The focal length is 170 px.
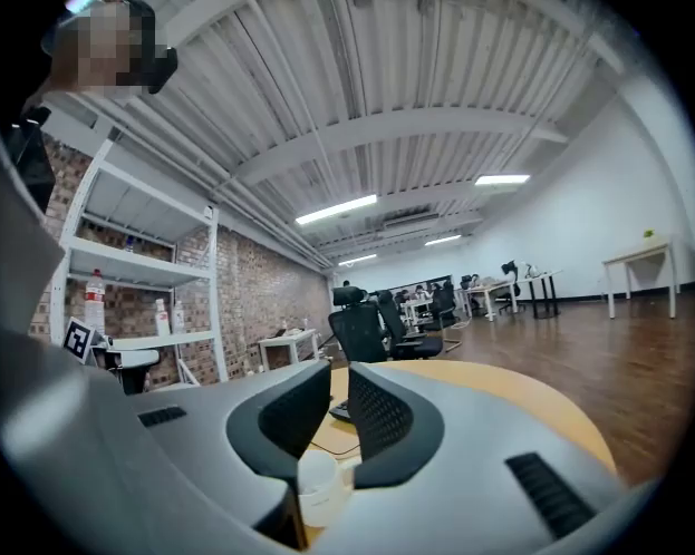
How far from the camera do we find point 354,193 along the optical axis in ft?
8.636

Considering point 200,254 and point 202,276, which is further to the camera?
point 200,254

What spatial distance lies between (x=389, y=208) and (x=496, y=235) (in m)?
2.814

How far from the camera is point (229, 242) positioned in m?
1.889

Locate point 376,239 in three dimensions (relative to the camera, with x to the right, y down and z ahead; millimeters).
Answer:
(735, -979, 4200)

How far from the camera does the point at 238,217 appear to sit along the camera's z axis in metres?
2.070

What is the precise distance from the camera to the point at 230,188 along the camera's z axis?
5.270 ft

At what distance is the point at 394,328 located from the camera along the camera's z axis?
1.730 metres

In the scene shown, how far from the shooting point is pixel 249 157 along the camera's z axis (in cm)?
152.7

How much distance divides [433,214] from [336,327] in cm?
335.4

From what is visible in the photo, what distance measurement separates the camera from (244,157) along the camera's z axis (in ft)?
4.944

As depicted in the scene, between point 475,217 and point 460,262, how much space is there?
124.0 centimetres

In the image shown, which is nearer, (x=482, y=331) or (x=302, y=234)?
(x=482, y=331)

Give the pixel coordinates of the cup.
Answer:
(317, 486)

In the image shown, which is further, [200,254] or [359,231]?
[359,231]

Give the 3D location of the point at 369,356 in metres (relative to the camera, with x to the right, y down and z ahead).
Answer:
(0.177, 0.622, 1.258)

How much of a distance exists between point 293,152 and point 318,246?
2.958m

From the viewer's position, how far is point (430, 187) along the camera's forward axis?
104.04 inches
